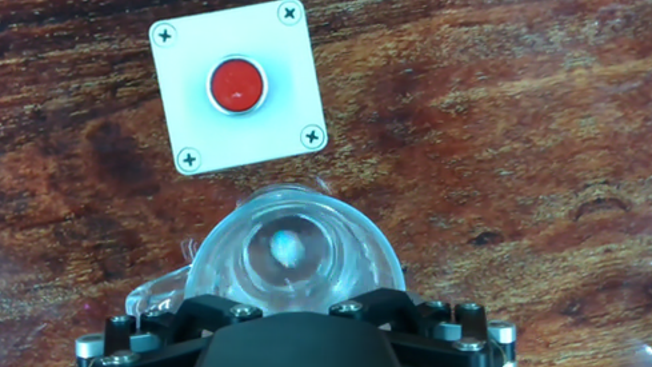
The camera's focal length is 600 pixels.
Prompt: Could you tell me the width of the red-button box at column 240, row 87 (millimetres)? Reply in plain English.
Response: The width of the red-button box at column 240, row 87 is 24 millimeters.

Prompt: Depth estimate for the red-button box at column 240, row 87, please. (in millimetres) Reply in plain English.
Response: Judging by eye, the red-button box at column 240, row 87 is 274 millimeters from the camera.

